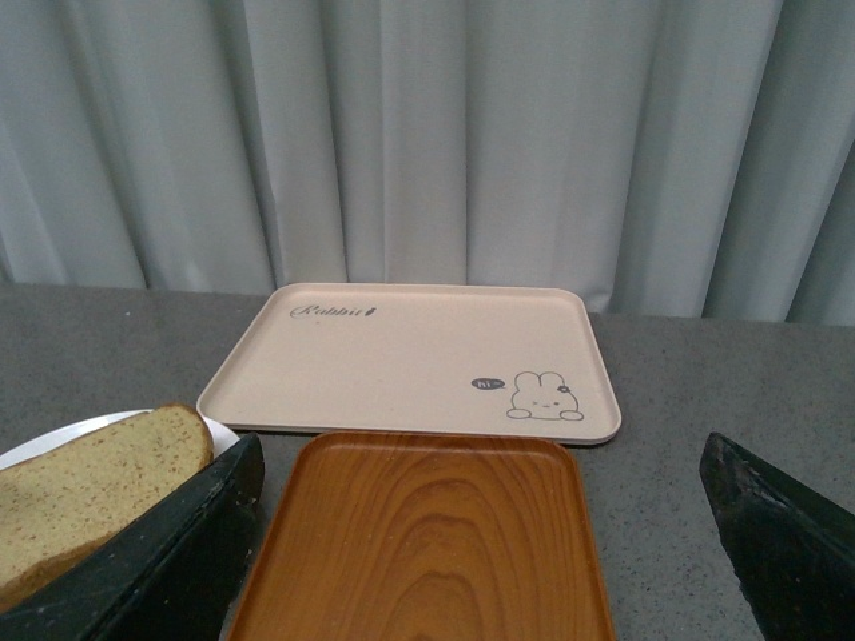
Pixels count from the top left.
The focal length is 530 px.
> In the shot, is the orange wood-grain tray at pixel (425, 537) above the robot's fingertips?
Nope
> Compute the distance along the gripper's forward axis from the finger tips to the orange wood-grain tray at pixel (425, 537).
About 16.9 centimeters
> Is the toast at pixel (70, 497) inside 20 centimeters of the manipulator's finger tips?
Nope
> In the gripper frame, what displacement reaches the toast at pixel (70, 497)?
Left: 22.4 centimeters / down: 17.8 centimeters / forward: 14.6 centimeters
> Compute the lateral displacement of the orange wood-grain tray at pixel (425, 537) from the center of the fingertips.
Left: 1.1 centimeters
